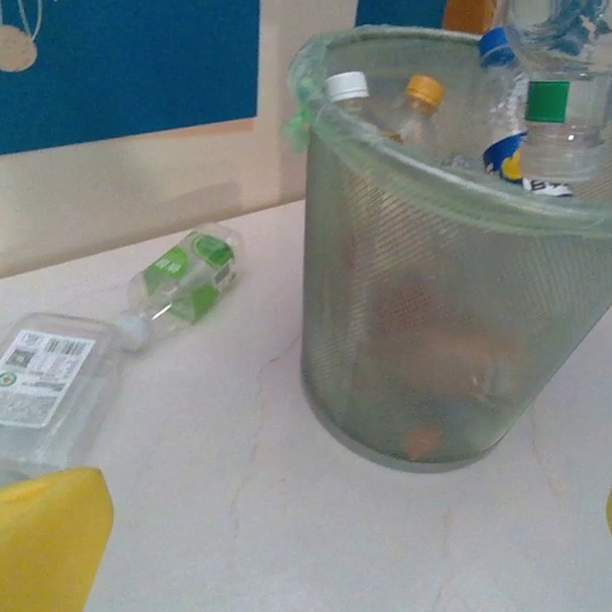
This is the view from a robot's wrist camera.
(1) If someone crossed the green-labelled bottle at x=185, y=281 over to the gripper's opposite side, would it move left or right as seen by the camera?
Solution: right
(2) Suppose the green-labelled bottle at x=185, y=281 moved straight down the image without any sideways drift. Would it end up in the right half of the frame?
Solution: no
